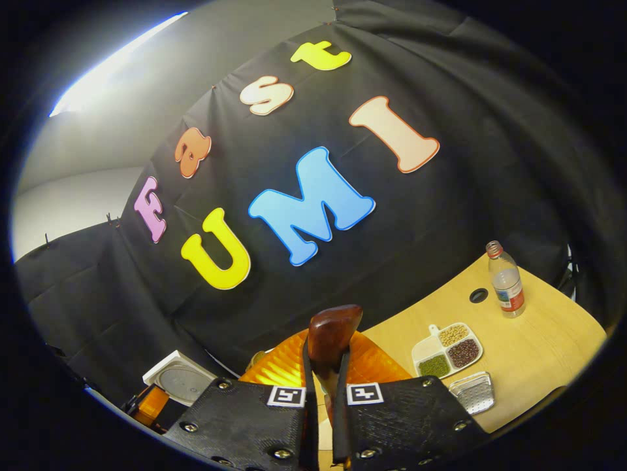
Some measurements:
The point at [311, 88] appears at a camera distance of 23.3in.
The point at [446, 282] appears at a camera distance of 23.5in.
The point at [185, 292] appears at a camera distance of 32.0in.
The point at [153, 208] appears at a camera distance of 31.8in.
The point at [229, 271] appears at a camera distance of 29.8in.
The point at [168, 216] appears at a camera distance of 31.0in.
